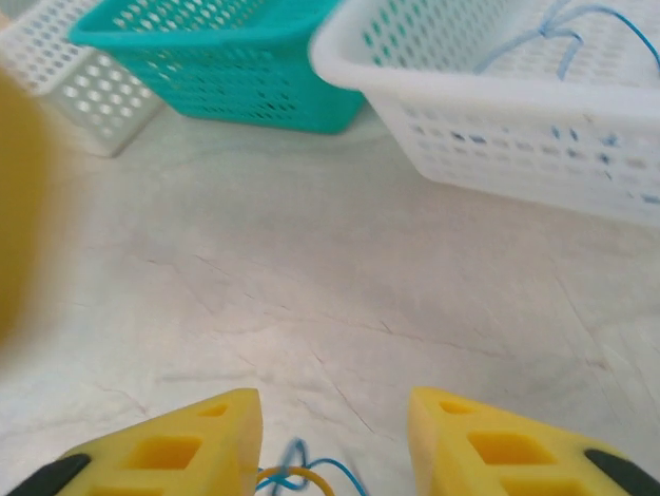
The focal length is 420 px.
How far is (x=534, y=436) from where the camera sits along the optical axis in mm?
67

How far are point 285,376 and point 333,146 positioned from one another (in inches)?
6.98

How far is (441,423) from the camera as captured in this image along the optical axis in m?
0.071

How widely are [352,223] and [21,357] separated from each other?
25.2 cm

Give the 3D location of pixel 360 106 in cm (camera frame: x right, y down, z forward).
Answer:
(2.3, -11.0, 32.0)

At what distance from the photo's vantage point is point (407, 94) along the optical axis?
0.545 ft

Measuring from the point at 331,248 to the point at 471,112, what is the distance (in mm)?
129

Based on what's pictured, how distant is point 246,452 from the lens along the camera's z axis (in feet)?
0.259

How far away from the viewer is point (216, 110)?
14.03 inches

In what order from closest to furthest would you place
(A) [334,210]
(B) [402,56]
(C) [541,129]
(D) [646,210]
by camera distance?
(C) [541,129], (D) [646,210], (B) [402,56], (A) [334,210]

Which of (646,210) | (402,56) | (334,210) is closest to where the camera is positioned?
(646,210)

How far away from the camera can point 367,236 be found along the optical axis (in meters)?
0.259

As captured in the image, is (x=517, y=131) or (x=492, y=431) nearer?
(x=492, y=431)

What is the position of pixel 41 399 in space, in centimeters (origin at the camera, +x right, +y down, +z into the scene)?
(-18.6, 9.7, 26.2)

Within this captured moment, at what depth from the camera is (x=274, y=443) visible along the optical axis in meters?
0.203

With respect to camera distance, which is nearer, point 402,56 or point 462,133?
point 462,133

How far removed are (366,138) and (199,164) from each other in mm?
148

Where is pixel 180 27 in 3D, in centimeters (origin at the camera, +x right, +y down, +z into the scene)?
(-14.7, -21.6, 40.4)

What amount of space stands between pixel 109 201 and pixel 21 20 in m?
0.334

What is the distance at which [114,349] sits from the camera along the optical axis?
0.267 meters

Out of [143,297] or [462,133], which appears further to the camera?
[143,297]

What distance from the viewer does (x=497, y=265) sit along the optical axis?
0.222 metres

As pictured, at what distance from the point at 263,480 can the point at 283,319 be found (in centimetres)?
8.4
